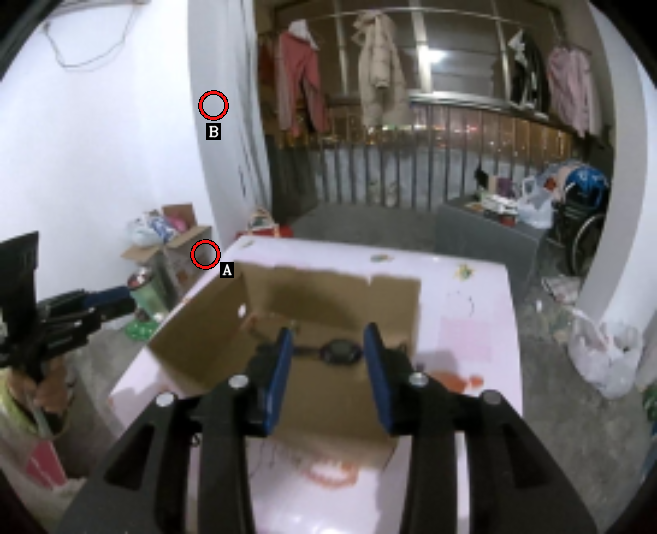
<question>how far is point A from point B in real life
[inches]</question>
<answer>35.9</answer>
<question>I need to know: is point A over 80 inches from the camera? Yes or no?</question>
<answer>No</answer>
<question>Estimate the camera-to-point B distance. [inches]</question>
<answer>42.3</answer>
